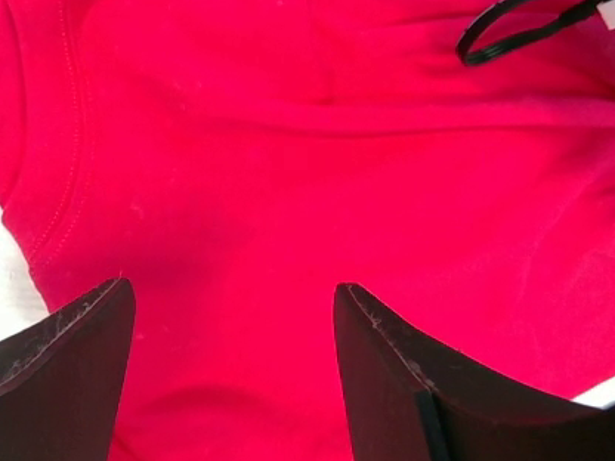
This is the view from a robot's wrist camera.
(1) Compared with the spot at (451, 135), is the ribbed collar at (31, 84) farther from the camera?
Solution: Nope.
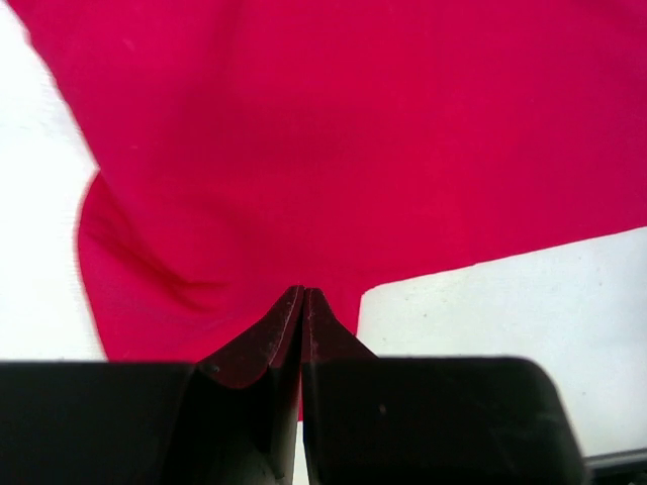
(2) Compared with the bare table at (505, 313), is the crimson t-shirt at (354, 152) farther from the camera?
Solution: Nope.
